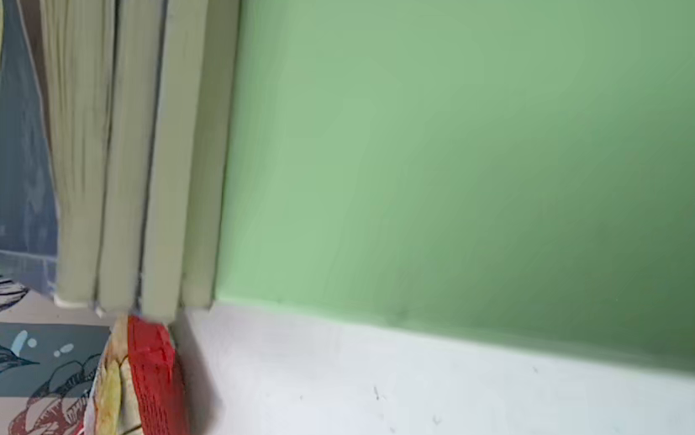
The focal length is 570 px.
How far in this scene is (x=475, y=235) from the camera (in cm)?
7.7

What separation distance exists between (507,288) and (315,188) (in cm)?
4.6

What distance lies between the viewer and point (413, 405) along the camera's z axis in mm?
250

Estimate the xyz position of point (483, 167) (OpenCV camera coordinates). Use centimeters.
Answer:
(1.7, -0.6, 7.8)

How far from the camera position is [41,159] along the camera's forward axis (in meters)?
0.124

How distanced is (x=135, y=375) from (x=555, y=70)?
1.388ft

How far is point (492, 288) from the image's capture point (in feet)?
0.242

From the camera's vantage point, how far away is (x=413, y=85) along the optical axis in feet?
0.298

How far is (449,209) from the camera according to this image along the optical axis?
81mm

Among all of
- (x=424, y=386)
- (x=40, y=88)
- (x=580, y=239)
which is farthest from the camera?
(x=424, y=386)

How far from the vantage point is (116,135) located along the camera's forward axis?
0.122m

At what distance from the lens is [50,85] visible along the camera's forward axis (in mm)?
117

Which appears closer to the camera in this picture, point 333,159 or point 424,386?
point 333,159

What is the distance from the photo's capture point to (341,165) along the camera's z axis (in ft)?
0.336

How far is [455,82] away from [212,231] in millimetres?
74

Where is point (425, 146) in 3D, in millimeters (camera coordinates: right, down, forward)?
(11, -9, 87)

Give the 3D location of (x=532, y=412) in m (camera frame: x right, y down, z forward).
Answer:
(0.063, 0.065, 0.207)

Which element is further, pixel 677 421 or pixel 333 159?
pixel 677 421

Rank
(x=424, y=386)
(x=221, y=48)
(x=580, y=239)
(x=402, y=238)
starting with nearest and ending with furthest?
1. (x=580, y=239)
2. (x=402, y=238)
3. (x=221, y=48)
4. (x=424, y=386)

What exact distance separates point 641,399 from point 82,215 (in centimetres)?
16.5

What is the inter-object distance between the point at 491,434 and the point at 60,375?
595 millimetres

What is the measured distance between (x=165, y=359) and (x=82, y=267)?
33.3 cm

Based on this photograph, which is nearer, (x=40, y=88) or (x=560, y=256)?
(x=560, y=256)
